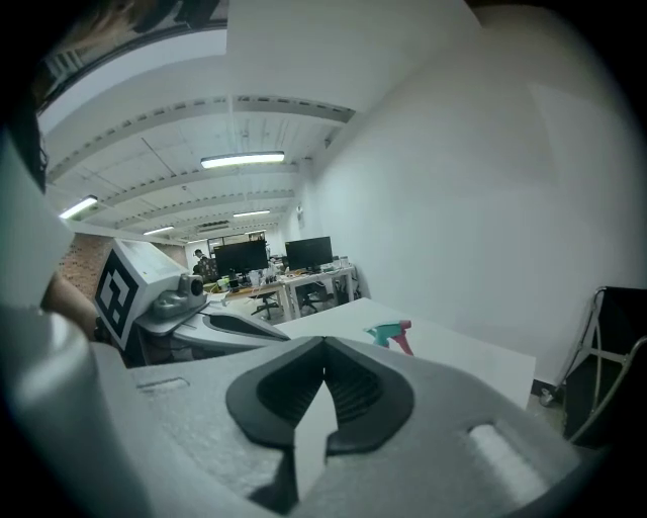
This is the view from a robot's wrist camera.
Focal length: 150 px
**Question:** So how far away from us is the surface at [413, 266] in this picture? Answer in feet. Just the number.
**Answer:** 4.1

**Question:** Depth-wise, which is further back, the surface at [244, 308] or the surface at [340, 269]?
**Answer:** surface at [244, 308]

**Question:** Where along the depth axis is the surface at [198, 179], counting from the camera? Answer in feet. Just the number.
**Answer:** 7.0

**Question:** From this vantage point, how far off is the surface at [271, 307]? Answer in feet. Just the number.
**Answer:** 8.6

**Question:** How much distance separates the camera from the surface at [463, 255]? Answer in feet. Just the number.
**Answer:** 2.7

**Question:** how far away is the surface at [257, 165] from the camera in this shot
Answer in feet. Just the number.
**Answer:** 8.4

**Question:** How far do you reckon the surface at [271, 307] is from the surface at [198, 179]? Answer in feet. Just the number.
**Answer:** 9.0

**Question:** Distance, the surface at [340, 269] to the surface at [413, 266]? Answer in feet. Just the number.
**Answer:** 2.9

